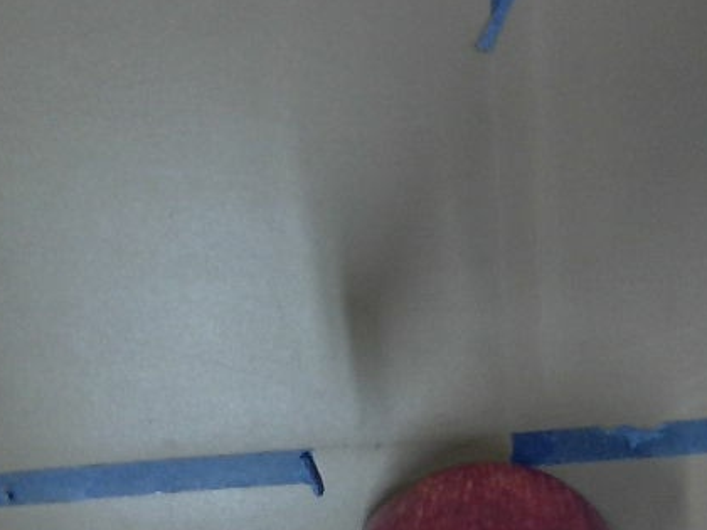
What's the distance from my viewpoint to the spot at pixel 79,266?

Maybe 7.6 inches.

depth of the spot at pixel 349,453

Estimated at 7.9 inches.

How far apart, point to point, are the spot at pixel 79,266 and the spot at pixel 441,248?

3.4 inches

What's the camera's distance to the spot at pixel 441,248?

Around 7.2 inches.

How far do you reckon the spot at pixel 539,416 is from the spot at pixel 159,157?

About 4.4 inches apart.

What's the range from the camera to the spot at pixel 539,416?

Approximately 7.6 inches.

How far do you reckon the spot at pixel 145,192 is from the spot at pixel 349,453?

Estimated: 3.2 inches.

